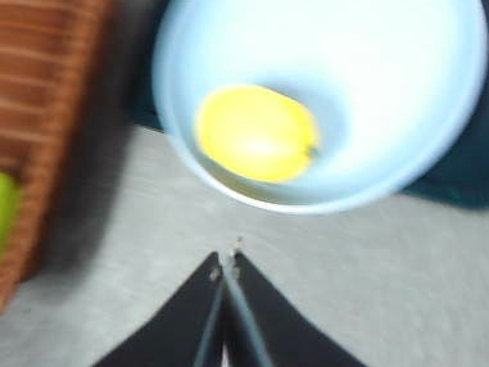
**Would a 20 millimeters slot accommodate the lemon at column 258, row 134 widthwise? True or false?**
false

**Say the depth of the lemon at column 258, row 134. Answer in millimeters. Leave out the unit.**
319

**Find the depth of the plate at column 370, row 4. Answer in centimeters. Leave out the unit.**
36.7

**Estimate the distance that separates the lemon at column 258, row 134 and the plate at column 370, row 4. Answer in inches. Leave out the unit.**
4.8

